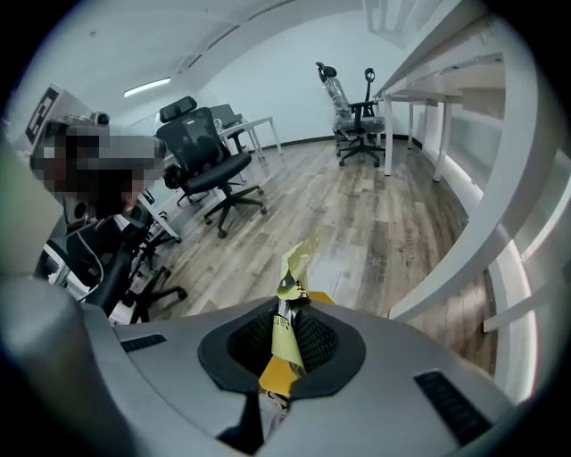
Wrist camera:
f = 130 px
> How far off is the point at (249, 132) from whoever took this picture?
263.1 cm
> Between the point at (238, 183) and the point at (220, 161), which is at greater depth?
the point at (238, 183)
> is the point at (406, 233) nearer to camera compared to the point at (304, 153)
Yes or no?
yes
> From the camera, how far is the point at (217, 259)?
87.1 cm
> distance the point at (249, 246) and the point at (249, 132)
299.2 cm
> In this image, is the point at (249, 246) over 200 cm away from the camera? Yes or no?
no
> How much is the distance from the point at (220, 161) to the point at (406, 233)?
151.7 cm
